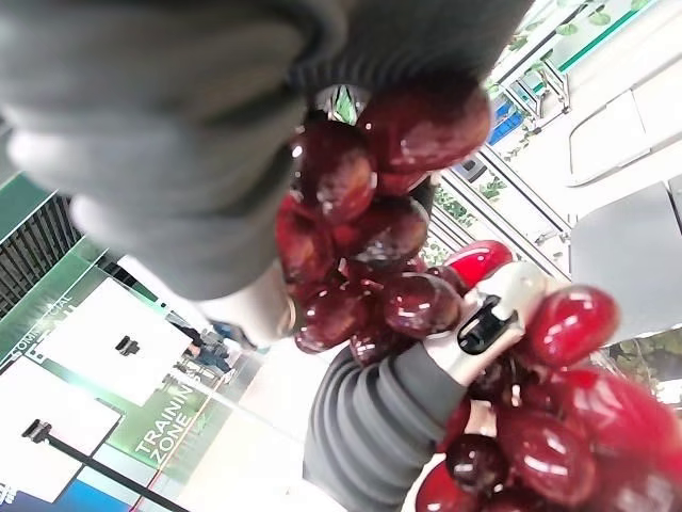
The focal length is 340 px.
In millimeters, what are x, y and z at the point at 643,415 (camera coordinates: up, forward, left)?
(-52, 122, -116)

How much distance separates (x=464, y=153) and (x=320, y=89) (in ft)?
0.119

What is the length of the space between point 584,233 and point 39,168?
2.809 feet

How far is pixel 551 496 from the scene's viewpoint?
0.393ft

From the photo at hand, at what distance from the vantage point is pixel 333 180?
0.087 meters

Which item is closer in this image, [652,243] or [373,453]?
[373,453]

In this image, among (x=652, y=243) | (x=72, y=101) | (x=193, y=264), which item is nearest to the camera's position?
(x=72, y=101)

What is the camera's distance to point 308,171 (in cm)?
8.9

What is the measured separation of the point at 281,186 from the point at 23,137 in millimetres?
36

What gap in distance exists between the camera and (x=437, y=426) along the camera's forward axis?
0.405 ft

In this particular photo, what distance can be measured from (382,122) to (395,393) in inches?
3.68

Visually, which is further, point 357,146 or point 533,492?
point 533,492

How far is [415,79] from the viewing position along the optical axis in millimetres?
75

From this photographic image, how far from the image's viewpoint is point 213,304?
7.4cm

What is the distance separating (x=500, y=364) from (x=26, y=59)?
0.160m

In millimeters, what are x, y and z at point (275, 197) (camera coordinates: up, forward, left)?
(13, 60, 9)

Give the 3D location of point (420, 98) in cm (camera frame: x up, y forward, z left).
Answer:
(3.8, 7.5, -2.1)

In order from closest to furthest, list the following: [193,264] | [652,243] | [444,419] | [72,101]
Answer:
1. [72,101]
2. [193,264]
3. [444,419]
4. [652,243]

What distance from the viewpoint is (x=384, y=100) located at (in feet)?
0.257

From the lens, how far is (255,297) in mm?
77

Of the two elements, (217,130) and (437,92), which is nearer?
(217,130)

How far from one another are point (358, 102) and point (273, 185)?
0.044m

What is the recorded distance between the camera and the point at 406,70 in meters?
0.072
